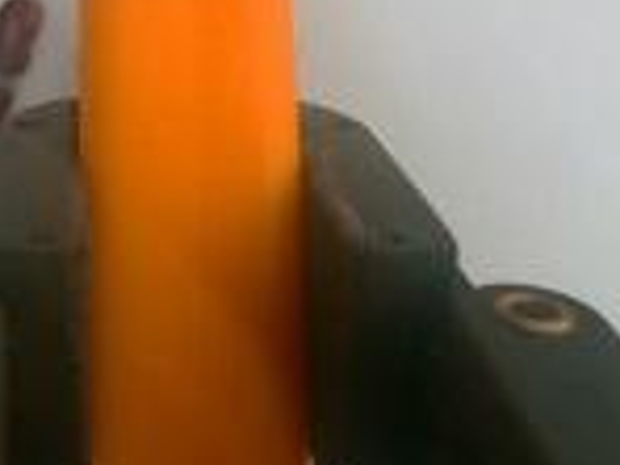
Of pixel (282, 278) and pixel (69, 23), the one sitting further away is pixel (69, 23).
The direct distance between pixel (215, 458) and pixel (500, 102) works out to seventeen centimetres.
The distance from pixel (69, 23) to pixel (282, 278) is eleven centimetres.
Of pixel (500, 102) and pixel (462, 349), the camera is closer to pixel (462, 349).
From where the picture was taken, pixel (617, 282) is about twenty-four centimetres away.
